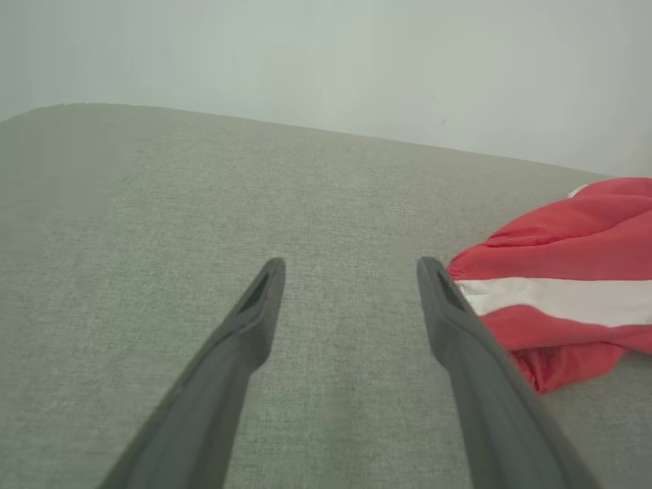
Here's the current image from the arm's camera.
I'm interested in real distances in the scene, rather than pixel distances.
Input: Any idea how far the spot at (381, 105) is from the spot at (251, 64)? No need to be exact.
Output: I'd say 23 centimetres.
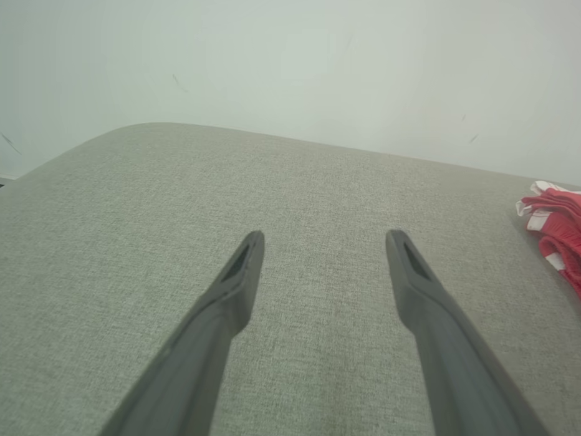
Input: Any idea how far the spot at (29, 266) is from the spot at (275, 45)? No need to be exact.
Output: I'd say 51 centimetres.
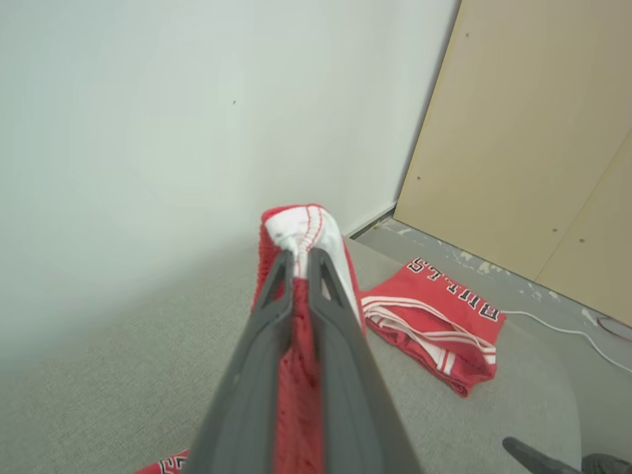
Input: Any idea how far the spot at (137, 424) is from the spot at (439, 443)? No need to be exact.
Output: I'd say 32 centimetres.
